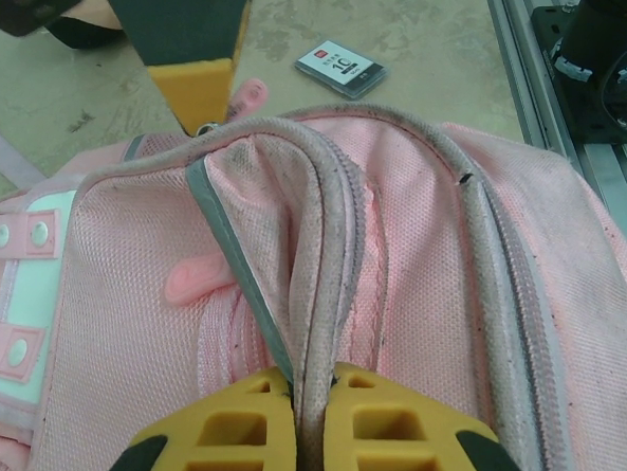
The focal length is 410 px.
| camera depth of the point at (299, 287) | 3.2 in |
| the point at (424, 370)/the point at (264, 48) closer to camera | The point at (424, 370) |
| measured distance the point at (372, 304) to the point at (586, 7) | 15.6 in |
| the point at (372, 304) depth (from camera) | 3.9 in |
| larger camera distance the point at (266, 320) or the point at (251, 28) | The point at (251, 28) |
| the point at (586, 7) observed depth | 14.0 in |
